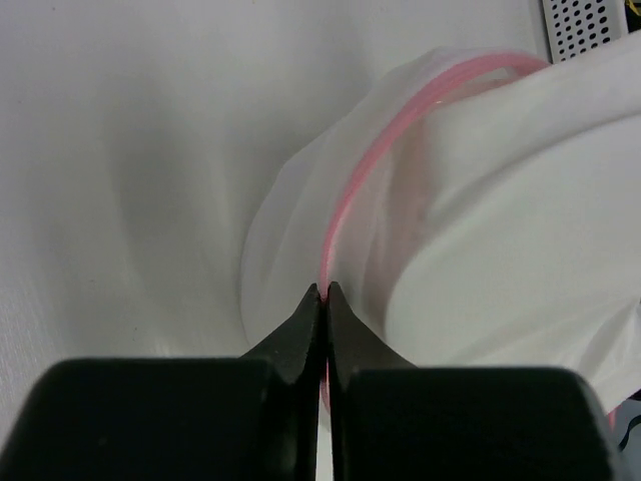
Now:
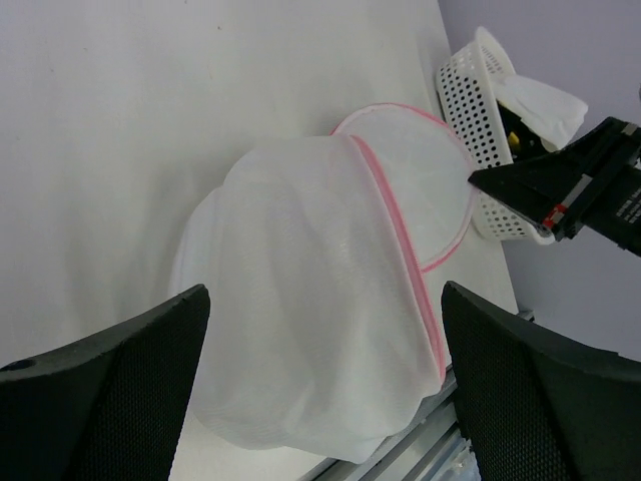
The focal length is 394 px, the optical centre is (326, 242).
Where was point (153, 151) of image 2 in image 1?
[187, 106]
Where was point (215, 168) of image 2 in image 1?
[262, 121]
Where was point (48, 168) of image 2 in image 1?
[63, 138]
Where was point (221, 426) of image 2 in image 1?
hidden
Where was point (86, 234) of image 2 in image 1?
[113, 214]
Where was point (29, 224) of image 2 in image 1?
[47, 208]
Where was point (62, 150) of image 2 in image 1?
[78, 114]
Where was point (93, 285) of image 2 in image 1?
[125, 272]
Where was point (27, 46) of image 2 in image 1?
out of view
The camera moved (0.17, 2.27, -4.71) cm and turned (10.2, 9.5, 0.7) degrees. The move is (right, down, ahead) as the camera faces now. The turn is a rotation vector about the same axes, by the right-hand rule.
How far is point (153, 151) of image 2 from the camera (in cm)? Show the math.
In image 1: (187, 106)
Lens distortion: small
Corrected for the turn = (187, 106) rotated by (-10.2, -9.5, -0.7) degrees = (115, 176)
Shift in x = 115 - 153 = -38 px
Pixels from centre = 115 - 326 = -211 px
Depth = (focal length * move right - pixels from centre * move ahead) / shift = (394 * 0.17 - (-211) * (-4.71)) / (-38) = (66.98 - 993.81) / (-38) = -926.83 / (-38) = 24.4 cm
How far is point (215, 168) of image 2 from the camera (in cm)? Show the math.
In image 1: (262, 121)
Lens distortion: small
Corrected for the turn = (262, 121) rotated by (-10.2, -9.5, -0.7) degrees = (195, 192)
Shift in y = 192 - 168 = 24 px
Pixels from centre = 192 - 242 = -50 px
Depth = (focal length * move down - pixels from centre * move ahead) / shift = (394 * 2.27 - (-50) * (-4.71)) / 24 = (894.38 - 235.5) / 24 = 658.88 / 24 = 27.5 cm
